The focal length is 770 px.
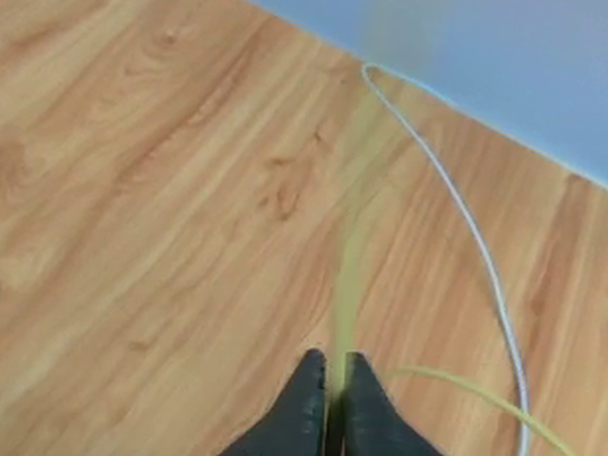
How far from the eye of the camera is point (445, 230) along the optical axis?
0.484 meters

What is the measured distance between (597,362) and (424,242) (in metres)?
0.126

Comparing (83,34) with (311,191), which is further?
(83,34)

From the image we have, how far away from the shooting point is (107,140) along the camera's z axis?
17.85 inches

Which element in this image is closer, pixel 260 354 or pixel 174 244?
pixel 260 354

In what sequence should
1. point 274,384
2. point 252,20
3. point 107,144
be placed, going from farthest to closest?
point 252,20, point 107,144, point 274,384

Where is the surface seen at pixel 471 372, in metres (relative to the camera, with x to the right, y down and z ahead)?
(0.092, 0.080, 0.416)

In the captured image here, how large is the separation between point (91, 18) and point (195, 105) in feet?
0.318

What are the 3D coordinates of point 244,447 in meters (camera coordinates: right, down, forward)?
(-0.008, 0.029, 0.099)

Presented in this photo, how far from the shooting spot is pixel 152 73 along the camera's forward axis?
50.2cm

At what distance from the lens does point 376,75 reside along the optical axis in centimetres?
57.0

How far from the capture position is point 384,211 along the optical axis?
18.93 inches

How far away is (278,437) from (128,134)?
38.1cm

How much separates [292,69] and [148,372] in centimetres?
26.4

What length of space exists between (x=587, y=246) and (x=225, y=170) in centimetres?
24.8

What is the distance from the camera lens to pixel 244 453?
0.097 m

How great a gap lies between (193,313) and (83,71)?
18.6 cm

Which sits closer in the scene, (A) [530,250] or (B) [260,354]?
(B) [260,354]

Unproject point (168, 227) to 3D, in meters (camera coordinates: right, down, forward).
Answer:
(-0.074, 0.000, 0.425)

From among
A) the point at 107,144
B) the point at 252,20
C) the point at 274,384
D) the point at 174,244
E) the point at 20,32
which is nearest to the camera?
the point at 274,384

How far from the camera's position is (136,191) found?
0.435m

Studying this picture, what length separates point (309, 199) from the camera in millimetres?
469

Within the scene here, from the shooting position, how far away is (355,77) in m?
0.561
